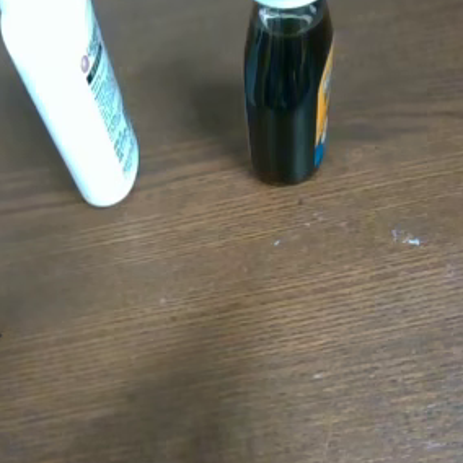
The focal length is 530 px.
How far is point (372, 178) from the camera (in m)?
0.25
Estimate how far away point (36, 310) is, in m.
0.23
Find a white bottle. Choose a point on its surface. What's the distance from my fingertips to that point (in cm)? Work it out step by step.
Where the fingertips would meet: at (212, 396), depth ≈ 9.5 cm
White bottle: at (49, 26), depth ≈ 18.3 cm
Ahead = object depth − fingertip depth = 18.3 − 9.5 = 8.8 cm
Right of the fingertips ≈ -5.7 cm
Down from the fingertips ≈ -9.5 cm
Straight-line distance = √(ahead² + right² + down²) = √(8.8² + (-5.7)² + (-9.5)²) = 14.1 cm
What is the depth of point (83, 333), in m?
0.22
